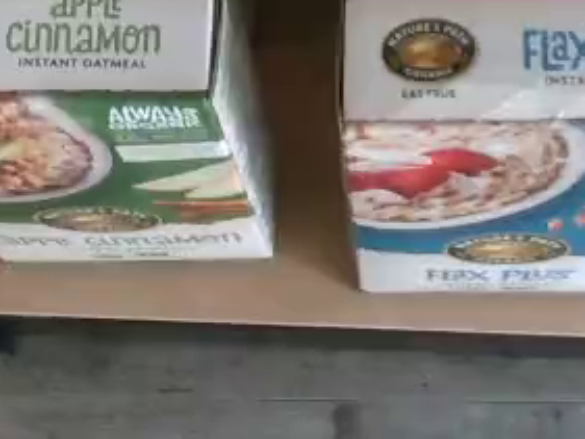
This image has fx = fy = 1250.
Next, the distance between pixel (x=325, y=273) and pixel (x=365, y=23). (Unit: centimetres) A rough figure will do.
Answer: My estimate is 21 centimetres.
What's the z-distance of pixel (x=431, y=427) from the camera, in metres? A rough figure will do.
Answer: The camera is 0.64 metres from pixel (x=431, y=427).
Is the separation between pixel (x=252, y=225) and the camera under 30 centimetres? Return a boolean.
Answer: False
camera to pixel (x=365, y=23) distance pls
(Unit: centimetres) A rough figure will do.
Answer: Roughly 40 centimetres from the viewpoint.
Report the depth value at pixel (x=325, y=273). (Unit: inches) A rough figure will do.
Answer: Depth: 23 inches.
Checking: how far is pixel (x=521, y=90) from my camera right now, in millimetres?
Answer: Roughly 384 millimetres.
